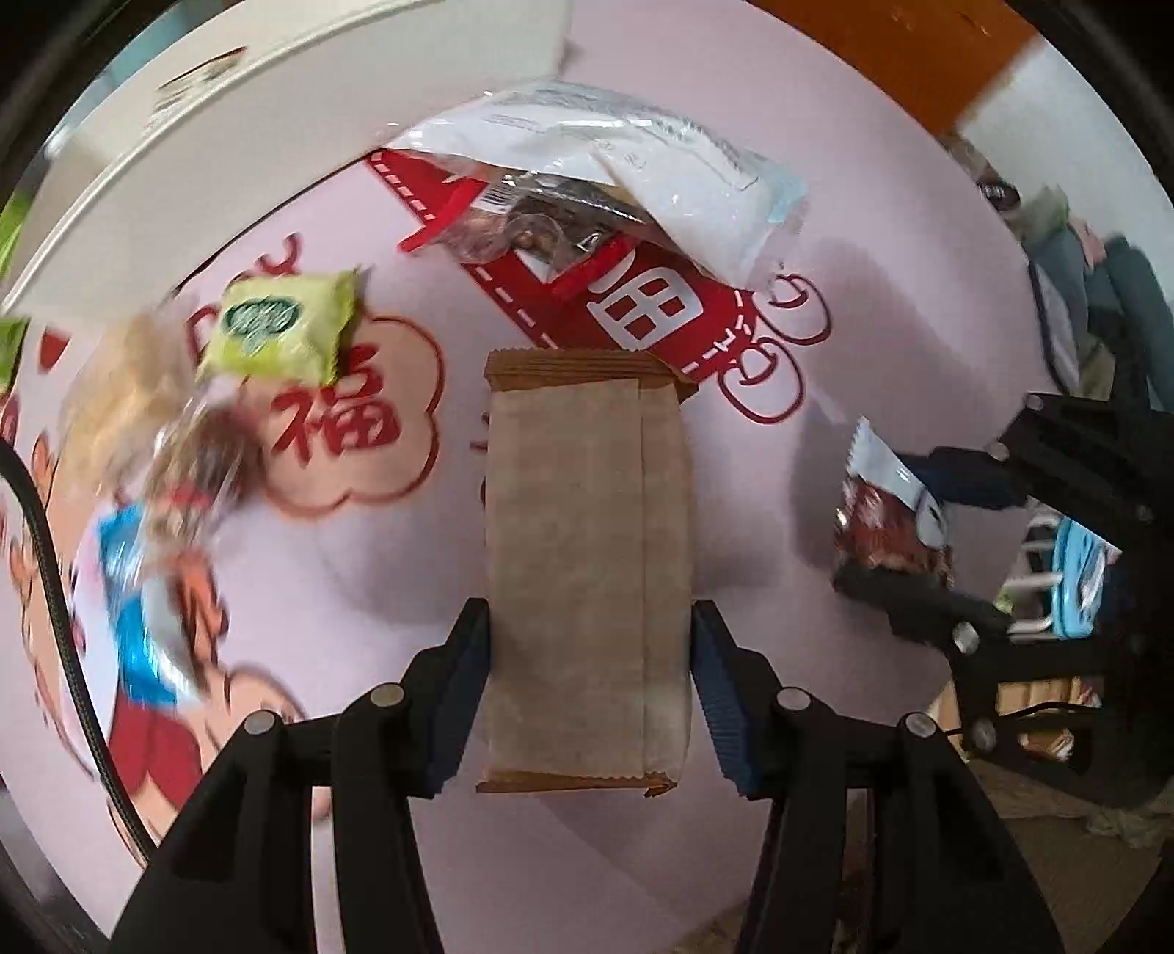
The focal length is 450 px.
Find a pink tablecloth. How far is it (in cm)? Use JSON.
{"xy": [661, 867], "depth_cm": 13.0}
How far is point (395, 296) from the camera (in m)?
0.149
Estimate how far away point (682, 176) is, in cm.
11.3
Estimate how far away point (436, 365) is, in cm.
14.7
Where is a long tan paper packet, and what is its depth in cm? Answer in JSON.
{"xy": [588, 514], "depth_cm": 11.5}
